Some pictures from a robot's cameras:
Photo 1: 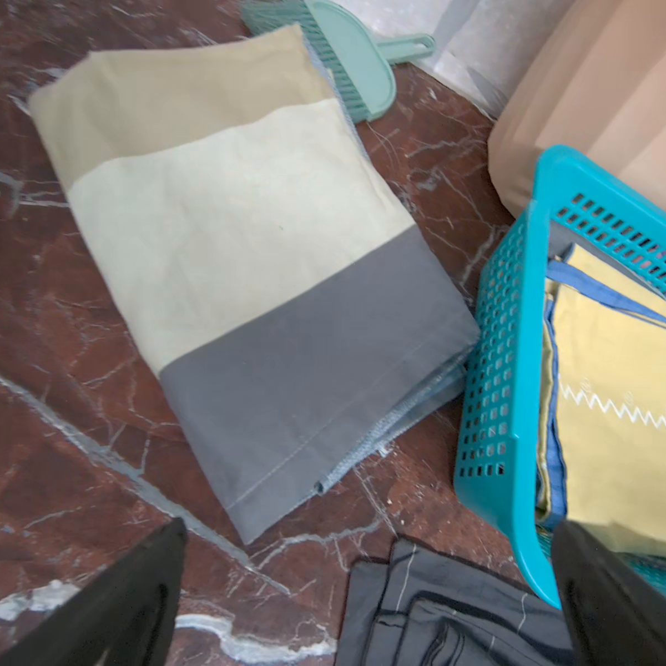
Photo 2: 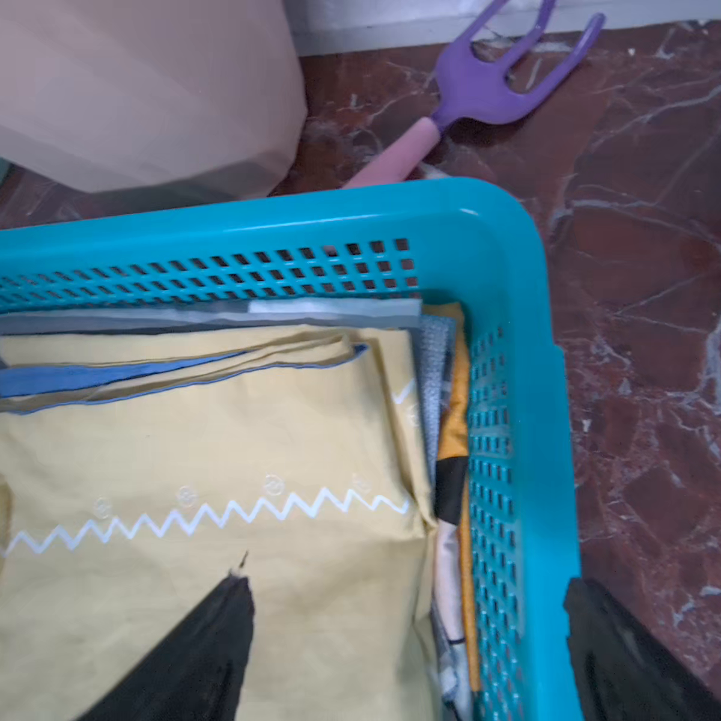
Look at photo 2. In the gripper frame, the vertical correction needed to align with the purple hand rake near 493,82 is 12 centimetres up.
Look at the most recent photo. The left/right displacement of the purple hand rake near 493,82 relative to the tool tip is 5 centimetres right.
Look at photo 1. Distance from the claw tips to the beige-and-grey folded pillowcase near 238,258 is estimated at 19 centimetres.
